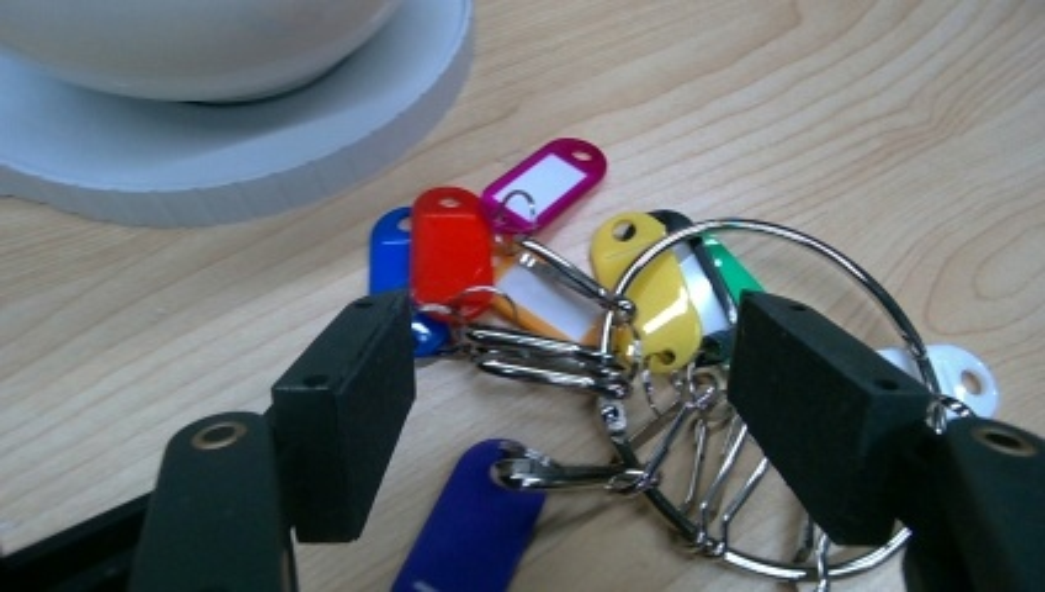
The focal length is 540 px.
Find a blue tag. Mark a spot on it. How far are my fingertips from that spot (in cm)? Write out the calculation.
Where the fingertips would meet: pixel (568, 331), depth ≈ 11.4 cm
Blue tag: pixel (474, 538), depth ≈ 11.5 cm
Ahead = object depth − fingertip depth = 11.5 − 11.4 = 0.1 cm
Right of the fingertips ≈ -2.0 cm
Down from the fingertips ≈ 4.5 cm
Distance = √(ahead² + right² + down²) = √(0.1² + (-2.0)² + 4.5²) = 4.9 cm
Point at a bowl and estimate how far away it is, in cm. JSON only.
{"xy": [163, 50], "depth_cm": 11.1}
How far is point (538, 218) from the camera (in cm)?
15.1
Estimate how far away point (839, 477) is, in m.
0.07
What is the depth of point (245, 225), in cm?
15.2
